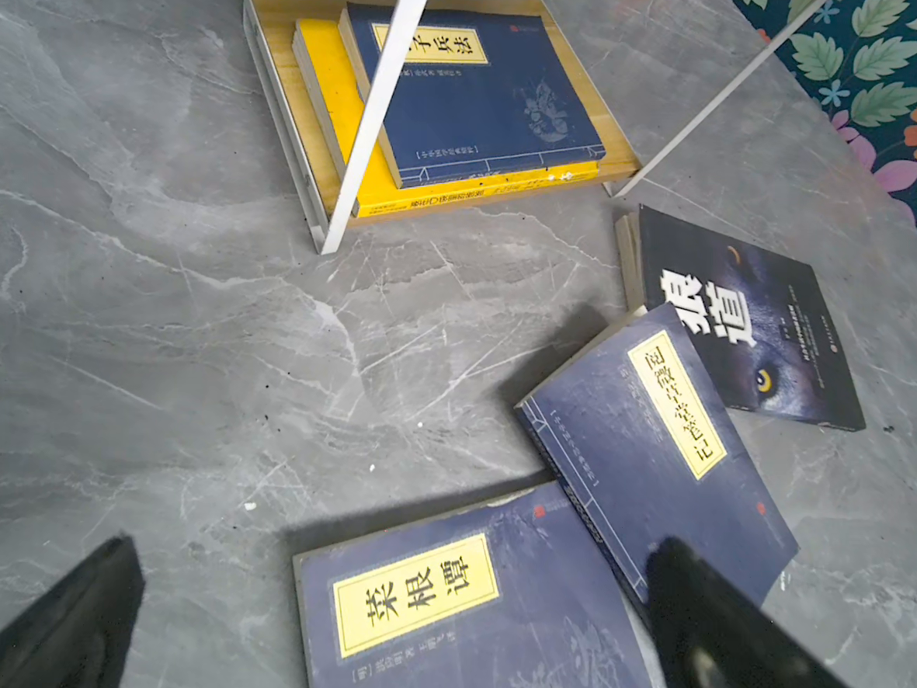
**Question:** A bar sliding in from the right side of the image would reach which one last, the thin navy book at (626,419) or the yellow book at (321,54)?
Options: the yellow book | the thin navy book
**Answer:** the yellow book

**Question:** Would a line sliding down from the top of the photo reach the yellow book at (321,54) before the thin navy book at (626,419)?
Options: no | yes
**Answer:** yes

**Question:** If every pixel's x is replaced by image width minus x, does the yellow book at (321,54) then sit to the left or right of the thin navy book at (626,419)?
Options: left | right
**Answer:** right

